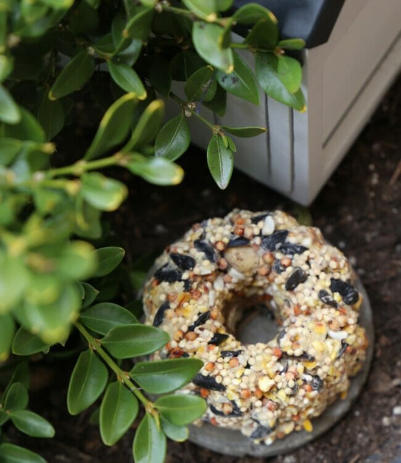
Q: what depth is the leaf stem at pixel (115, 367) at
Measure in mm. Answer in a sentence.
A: The leaf stem at pixel (115, 367) appears at a camera distance of 377 mm.
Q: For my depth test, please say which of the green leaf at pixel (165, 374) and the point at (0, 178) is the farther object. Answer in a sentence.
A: Checking the green leaf at pixel (165, 374) against the point at (0, 178), the farther from the camera turns out to be the green leaf at pixel (165, 374).
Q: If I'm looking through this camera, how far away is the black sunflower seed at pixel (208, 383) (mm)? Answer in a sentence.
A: The distance between the lens and the black sunflower seed at pixel (208, 383) is 405 mm.
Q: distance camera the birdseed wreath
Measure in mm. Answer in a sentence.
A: From where the picture was taken, the birdseed wreath is about 419 mm away.
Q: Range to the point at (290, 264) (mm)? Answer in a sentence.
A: Measured from the camera, the point at (290, 264) is 418 mm away.
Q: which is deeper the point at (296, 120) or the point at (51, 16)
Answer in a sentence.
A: Of the point at (296, 120) and the point at (51, 16), the more remote from the camera is the point at (296, 120).
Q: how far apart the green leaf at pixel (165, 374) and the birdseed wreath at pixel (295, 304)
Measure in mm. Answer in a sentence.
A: As the crow flies, the green leaf at pixel (165, 374) to the birdseed wreath at pixel (295, 304) is 73 mm.
